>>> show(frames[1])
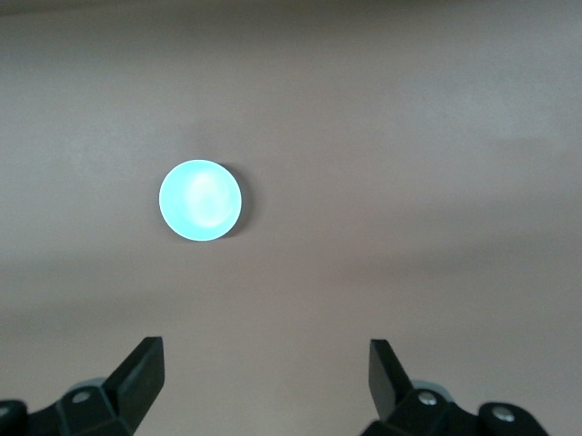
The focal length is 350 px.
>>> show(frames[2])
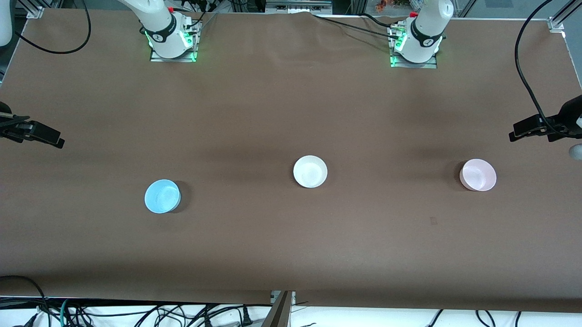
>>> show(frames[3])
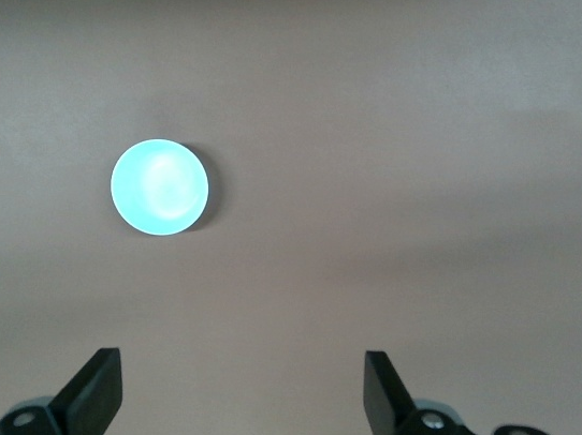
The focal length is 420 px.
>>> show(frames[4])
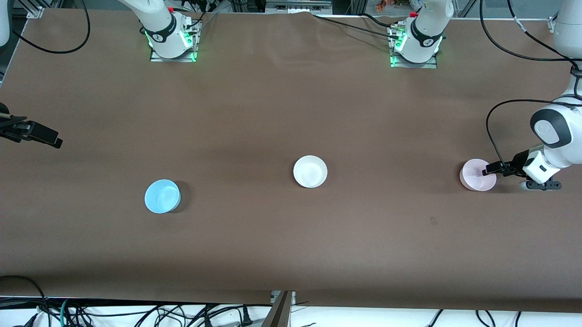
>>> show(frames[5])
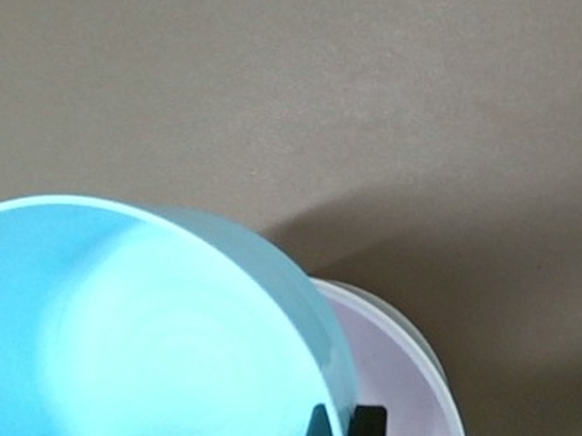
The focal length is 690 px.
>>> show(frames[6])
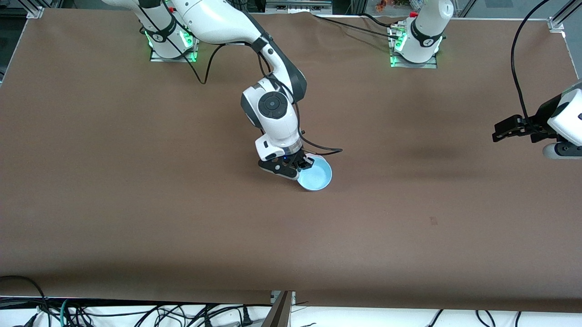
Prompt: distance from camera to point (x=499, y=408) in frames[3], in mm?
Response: The depth is 629 mm.

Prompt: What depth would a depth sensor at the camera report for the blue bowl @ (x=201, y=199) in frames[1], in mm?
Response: I'd estimate 552 mm.

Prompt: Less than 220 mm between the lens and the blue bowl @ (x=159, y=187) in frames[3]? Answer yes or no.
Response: No.

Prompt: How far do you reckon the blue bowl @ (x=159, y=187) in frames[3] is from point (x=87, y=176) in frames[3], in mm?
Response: My estimate is 99 mm.

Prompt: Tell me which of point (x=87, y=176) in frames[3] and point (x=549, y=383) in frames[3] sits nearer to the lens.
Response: That would be point (x=87, y=176) in frames[3].

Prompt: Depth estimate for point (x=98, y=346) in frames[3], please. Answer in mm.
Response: 581 mm from the camera.

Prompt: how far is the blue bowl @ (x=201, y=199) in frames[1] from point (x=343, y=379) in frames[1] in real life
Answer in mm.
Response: About 387 mm, straight-line.

